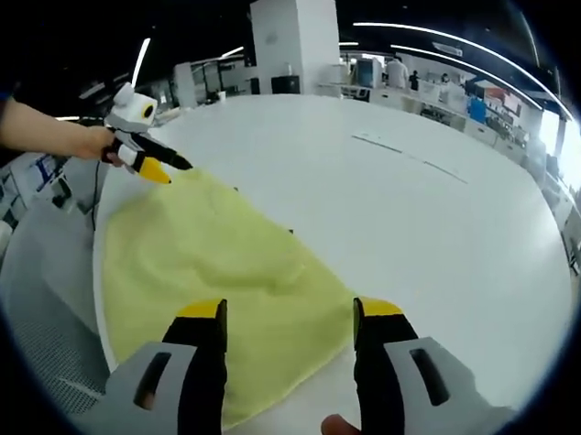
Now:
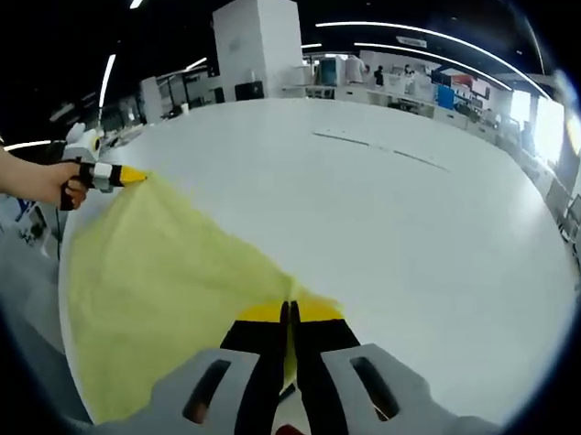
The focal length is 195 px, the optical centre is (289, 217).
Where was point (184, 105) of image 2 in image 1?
[221, 93]
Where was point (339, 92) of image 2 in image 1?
[374, 94]
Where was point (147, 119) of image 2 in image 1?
[180, 103]
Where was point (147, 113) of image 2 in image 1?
[180, 97]
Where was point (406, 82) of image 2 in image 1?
[440, 90]
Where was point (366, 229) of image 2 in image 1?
[393, 228]
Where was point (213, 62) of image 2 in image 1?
[250, 52]
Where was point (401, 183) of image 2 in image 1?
[427, 192]
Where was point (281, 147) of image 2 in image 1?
[321, 146]
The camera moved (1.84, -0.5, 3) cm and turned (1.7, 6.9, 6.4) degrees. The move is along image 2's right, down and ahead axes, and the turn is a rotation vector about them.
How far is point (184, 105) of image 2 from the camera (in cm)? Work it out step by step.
In image 1: (221, 93)
Lens distortion: too large to triangulate
Depth by eye ~ 127.6 cm
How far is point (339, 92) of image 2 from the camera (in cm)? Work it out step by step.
In image 1: (374, 94)
Lens distortion: too large to triangulate
Depth by eye ~ 186.2 cm
